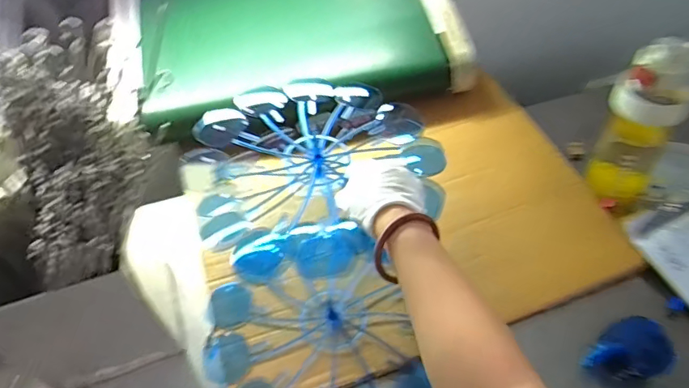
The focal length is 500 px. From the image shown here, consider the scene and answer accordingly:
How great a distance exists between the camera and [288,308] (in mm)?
698

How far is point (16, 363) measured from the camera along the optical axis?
639mm

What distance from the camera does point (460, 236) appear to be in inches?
29.07

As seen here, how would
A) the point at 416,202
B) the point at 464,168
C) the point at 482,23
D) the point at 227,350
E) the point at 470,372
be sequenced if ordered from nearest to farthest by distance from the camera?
the point at 470,372 → the point at 416,202 → the point at 227,350 → the point at 464,168 → the point at 482,23

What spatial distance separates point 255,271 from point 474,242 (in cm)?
31.4

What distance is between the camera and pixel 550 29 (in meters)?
1.106

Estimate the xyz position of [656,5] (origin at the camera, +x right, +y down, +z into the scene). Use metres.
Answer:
(0.638, -0.386, 0.993)

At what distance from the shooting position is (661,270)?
674 mm

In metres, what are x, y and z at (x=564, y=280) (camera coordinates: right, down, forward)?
(0.302, 0.119, 0.673)

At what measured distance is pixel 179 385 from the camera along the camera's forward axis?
0.641m

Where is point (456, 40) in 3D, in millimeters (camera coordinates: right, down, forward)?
(193, -263, 854)

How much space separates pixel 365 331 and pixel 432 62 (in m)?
0.472

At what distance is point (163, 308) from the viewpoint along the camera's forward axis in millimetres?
708

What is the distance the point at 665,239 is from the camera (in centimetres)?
68.0

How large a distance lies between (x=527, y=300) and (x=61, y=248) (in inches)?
20.99

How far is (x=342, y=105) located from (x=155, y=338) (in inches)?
15.33

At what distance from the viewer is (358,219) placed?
0.535 m

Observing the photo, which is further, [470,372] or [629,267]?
[629,267]

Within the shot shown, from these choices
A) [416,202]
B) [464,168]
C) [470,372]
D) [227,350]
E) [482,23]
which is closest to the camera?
[470,372]

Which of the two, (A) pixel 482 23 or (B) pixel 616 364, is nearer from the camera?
(B) pixel 616 364

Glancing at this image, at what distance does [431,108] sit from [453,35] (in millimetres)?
129

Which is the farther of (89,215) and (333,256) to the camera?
(333,256)

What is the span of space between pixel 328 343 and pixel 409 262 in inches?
8.69
